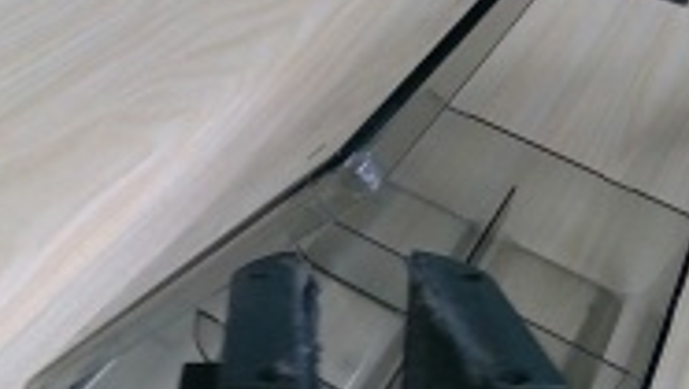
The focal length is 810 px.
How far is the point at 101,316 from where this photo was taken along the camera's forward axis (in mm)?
255

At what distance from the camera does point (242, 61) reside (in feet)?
1.230

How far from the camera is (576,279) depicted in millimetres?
308

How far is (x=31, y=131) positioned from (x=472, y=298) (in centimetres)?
26.4

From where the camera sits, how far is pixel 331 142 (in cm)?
34.3

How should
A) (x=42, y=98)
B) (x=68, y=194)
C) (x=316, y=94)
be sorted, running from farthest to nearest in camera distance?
(x=316, y=94), (x=42, y=98), (x=68, y=194)

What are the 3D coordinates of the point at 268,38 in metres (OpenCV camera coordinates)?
(-0.037, -0.074, 0.392)

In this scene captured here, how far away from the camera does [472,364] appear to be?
78 mm

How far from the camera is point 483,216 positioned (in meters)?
0.318

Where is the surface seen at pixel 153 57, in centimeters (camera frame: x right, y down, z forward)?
(-8.7, -6.1, 36.4)

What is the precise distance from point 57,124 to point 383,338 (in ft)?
0.520

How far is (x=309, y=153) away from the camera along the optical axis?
33.5 cm

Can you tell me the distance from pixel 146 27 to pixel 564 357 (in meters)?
0.239

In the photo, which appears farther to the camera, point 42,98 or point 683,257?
point 42,98

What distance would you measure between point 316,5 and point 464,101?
97 millimetres

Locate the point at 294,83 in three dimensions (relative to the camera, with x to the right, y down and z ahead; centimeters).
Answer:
(-2.4, -5.0, 36.9)

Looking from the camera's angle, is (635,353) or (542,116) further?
(542,116)

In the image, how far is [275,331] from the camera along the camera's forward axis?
0.280 ft

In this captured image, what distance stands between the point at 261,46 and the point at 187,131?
7.4cm

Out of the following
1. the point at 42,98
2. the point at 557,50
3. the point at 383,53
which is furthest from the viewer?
the point at 557,50

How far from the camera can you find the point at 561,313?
294 mm

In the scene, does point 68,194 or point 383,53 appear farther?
point 383,53

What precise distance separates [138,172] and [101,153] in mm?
17
